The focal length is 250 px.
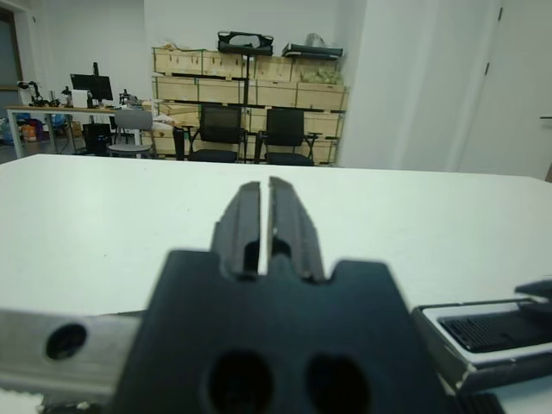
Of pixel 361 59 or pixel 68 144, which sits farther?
pixel 68 144

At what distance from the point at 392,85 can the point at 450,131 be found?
0.689 m

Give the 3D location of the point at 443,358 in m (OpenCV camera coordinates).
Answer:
(0.114, 0.094, 0.157)

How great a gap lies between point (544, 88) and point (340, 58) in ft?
5.657

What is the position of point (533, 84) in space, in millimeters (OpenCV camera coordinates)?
(1881, -860, 1670)

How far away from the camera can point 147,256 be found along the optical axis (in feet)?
0.872

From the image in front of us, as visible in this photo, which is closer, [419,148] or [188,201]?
[188,201]

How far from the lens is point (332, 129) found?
2.851 meters

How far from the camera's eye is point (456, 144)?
7.863 feet

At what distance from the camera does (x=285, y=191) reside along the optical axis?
0.097 metres

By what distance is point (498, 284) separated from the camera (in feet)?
0.843

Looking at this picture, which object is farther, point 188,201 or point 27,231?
point 188,201

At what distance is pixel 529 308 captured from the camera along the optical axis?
0.190 meters

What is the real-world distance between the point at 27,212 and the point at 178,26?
327.0cm

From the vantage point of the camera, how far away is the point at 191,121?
2.993 m

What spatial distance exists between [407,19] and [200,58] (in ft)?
6.718

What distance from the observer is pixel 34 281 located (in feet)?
0.722
